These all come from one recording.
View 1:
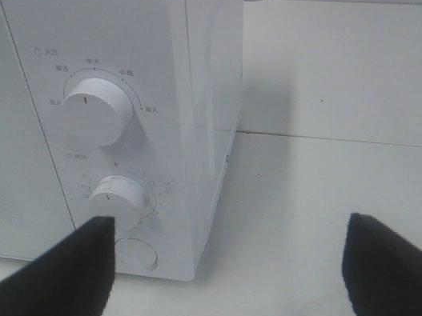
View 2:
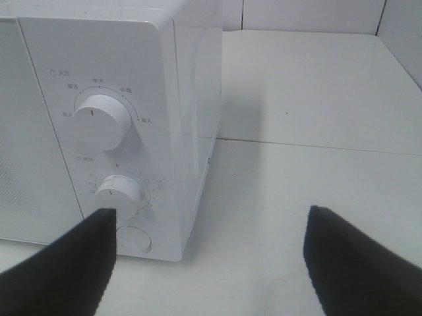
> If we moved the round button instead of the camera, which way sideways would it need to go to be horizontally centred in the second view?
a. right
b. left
a
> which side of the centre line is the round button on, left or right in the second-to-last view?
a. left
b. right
a
